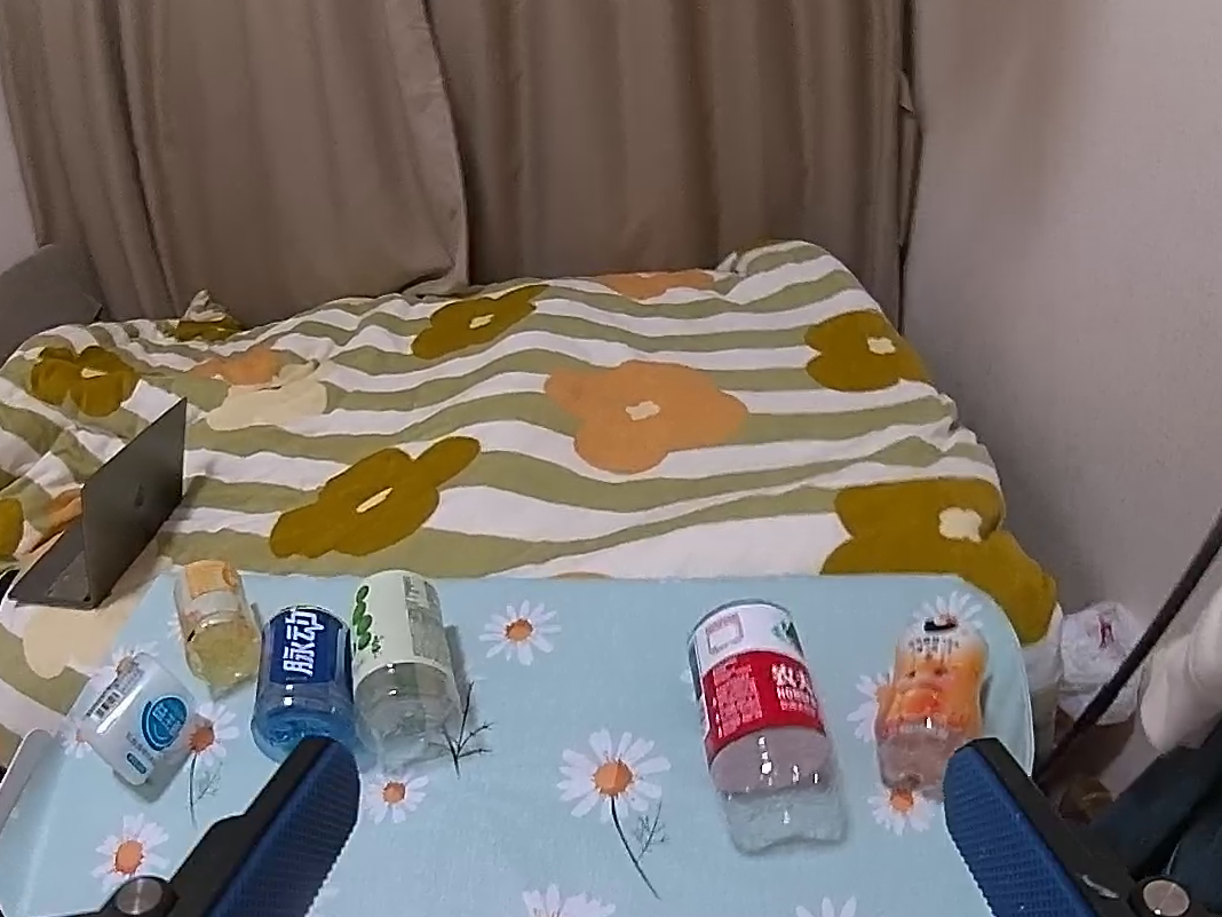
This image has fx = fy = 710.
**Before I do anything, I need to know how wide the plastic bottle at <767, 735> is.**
Maybe 2.4 inches.

